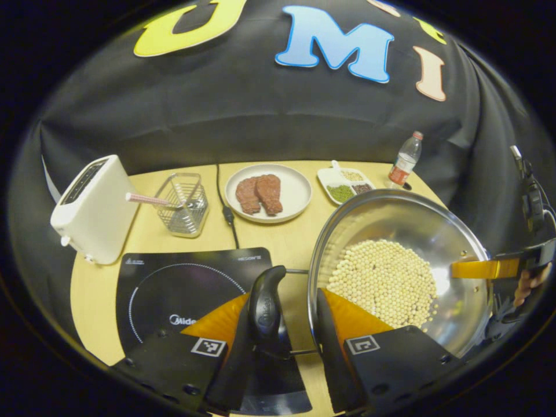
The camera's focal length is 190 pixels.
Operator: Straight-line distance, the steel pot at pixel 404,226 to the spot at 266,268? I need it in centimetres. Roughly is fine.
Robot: 22 centimetres
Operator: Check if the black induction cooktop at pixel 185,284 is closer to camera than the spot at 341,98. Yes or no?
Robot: yes
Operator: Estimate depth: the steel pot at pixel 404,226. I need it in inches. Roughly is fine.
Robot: 9 inches
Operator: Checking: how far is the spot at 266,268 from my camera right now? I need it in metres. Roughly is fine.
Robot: 0.27 metres
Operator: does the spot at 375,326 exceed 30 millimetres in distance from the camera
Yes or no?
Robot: yes
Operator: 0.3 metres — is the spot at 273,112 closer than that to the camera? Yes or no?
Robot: no
